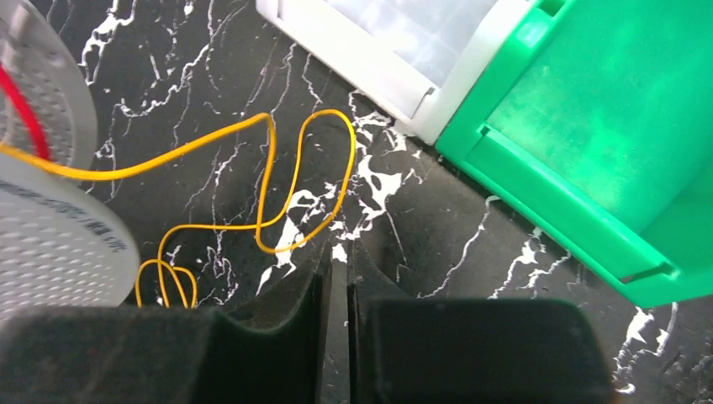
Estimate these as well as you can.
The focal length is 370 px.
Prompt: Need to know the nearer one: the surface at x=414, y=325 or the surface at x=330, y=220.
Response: The surface at x=414, y=325.

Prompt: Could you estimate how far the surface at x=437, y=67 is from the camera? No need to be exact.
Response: It's 21 centimeters away.

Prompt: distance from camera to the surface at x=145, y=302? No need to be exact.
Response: 25 centimeters.

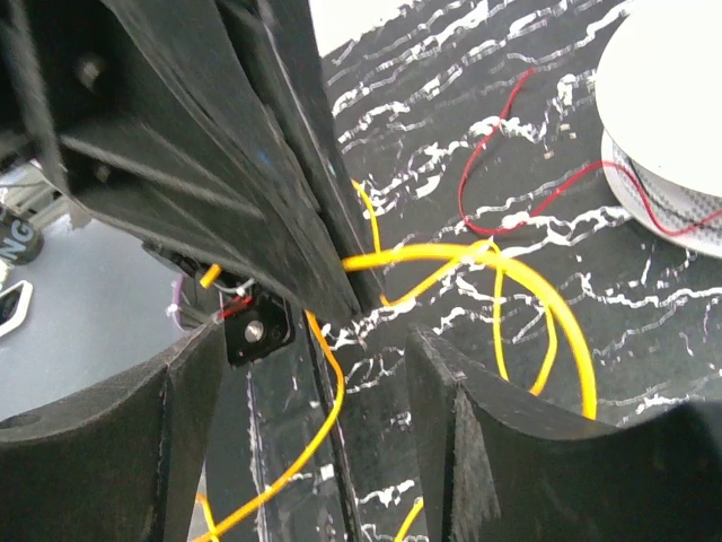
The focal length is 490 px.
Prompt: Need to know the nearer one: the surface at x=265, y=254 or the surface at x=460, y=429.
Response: The surface at x=460, y=429.

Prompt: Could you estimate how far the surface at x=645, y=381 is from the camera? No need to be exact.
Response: It's 30 centimeters away.

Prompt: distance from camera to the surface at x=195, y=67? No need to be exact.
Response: 8 centimeters.

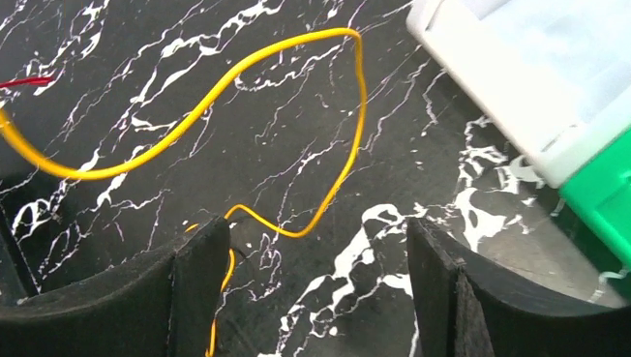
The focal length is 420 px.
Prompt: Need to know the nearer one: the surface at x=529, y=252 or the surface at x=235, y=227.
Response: The surface at x=529, y=252.

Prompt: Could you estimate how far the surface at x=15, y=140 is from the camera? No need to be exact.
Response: It's 36 centimeters away.

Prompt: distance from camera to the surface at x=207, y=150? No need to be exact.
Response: 29 centimeters.

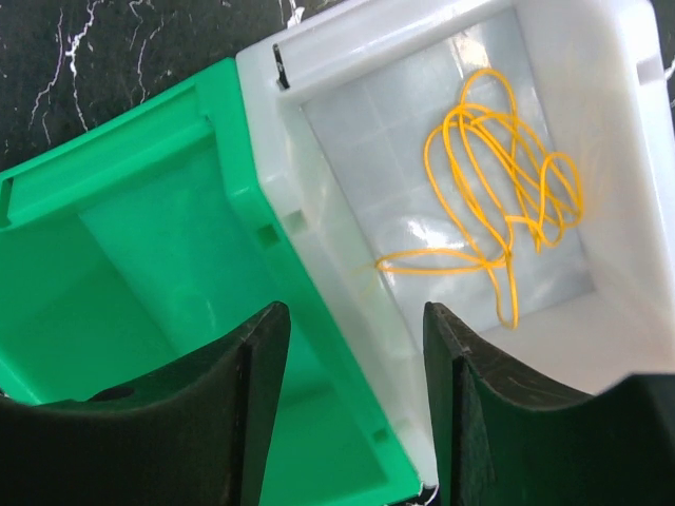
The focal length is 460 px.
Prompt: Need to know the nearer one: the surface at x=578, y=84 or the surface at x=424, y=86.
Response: The surface at x=578, y=84.

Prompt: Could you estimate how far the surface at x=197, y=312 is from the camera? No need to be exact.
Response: It's 25 centimeters away.

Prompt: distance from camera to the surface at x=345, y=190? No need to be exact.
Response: 22 centimeters.

